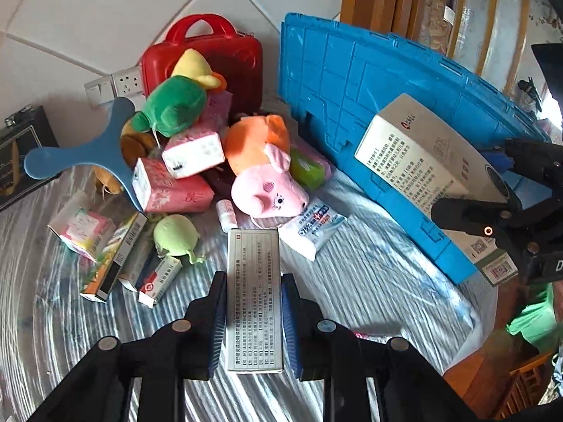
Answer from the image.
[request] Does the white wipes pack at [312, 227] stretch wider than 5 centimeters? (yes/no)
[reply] Yes
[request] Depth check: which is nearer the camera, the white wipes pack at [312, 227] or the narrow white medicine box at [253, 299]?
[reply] The narrow white medicine box
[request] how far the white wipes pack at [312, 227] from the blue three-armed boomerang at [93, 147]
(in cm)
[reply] Roughly 39.3 centimeters
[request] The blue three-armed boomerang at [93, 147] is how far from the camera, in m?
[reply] Roughly 0.338 meters
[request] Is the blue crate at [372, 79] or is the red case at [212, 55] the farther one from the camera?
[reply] The red case
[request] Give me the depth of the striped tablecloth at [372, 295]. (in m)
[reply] Roughly 0.339 meters
